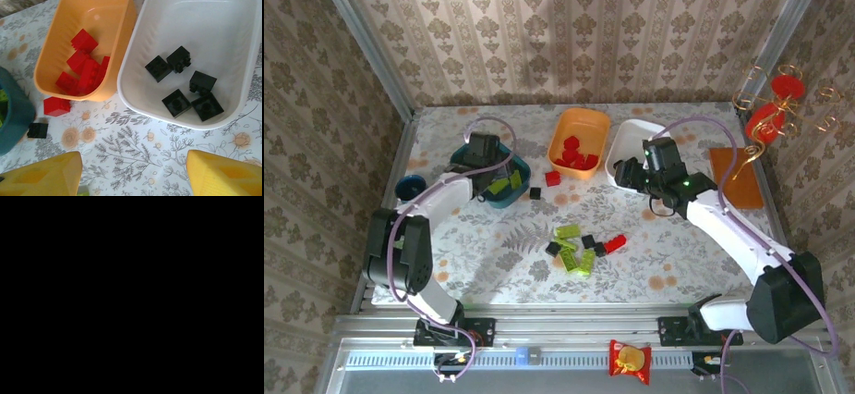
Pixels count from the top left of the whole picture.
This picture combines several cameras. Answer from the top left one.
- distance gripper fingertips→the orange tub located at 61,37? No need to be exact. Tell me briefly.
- Roughly 33 cm.
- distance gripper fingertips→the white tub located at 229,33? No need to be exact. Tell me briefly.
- Roughly 27 cm.
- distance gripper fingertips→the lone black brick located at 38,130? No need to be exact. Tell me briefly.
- Roughly 30 cm.
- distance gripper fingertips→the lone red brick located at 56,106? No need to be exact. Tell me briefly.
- Roughly 26 cm.
